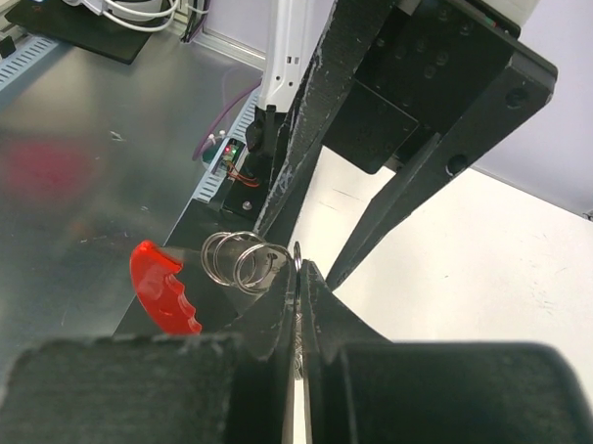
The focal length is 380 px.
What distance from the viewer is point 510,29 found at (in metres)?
0.145

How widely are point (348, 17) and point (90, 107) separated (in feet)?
1.998

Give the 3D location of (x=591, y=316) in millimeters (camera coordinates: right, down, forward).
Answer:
(549, 176, 692)

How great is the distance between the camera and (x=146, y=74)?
70.4 cm

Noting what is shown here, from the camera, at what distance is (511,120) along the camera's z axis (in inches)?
5.97

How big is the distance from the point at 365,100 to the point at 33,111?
0.614 meters

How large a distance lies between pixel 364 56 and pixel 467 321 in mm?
565

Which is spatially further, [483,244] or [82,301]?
[483,244]

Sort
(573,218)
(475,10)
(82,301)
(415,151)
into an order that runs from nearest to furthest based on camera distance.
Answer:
(475,10), (415,151), (82,301), (573,218)

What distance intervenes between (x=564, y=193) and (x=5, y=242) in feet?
3.658

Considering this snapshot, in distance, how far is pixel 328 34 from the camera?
0.504ft

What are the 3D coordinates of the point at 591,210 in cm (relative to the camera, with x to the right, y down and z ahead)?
(73.8, -2.8, 93.3)

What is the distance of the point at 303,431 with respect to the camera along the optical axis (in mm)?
456

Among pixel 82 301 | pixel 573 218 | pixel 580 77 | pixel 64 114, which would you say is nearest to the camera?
pixel 82 301

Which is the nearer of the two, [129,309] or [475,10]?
[475,10]

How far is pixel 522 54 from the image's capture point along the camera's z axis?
0.143 m

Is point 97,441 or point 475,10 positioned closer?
point 97,441

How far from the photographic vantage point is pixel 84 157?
22.67 inches

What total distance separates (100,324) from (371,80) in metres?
0.436

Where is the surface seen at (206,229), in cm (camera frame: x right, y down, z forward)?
(-13.3, 1.1, 56.8)

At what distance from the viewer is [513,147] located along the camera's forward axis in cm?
85.3

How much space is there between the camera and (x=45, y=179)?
0.540 m

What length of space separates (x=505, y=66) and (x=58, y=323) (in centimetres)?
50.3
